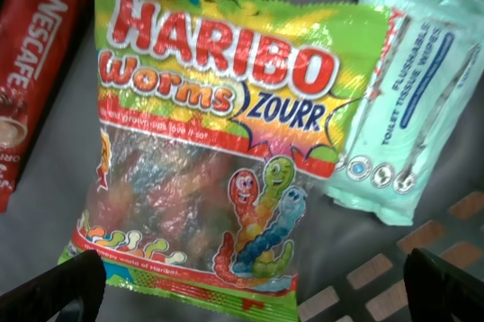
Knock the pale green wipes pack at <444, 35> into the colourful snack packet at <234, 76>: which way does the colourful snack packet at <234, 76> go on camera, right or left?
Left.

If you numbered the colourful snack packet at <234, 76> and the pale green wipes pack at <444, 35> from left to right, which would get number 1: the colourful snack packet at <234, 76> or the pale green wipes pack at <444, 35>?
The colourful snack packet.

